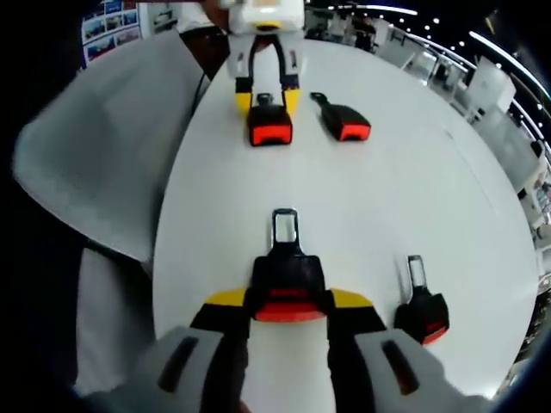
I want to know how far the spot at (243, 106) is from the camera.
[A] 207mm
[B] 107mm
[A]

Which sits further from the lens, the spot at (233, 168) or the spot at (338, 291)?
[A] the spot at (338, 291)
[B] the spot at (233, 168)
[B]

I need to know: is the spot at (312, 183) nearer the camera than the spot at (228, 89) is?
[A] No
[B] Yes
[B]

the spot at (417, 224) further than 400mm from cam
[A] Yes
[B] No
[B]

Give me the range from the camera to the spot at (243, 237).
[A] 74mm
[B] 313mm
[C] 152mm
[C]

